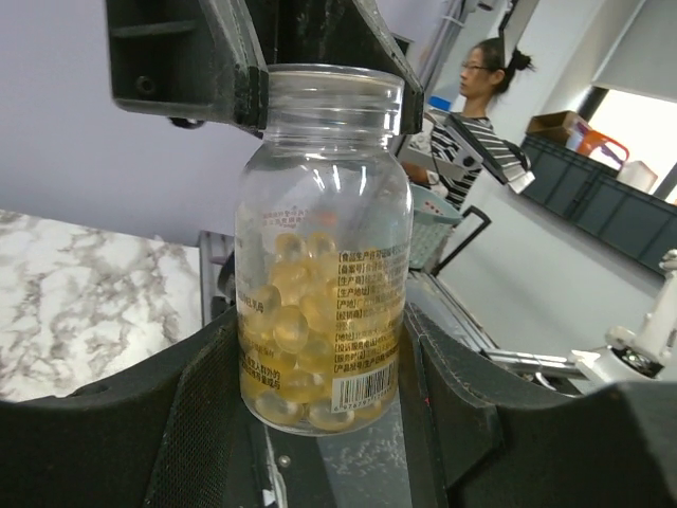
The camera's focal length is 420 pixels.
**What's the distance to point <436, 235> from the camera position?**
1.03 m.

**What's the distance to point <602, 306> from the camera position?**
2.17 m.

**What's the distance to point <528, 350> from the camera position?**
2.50 m.

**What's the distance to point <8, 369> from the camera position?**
0.41 m.

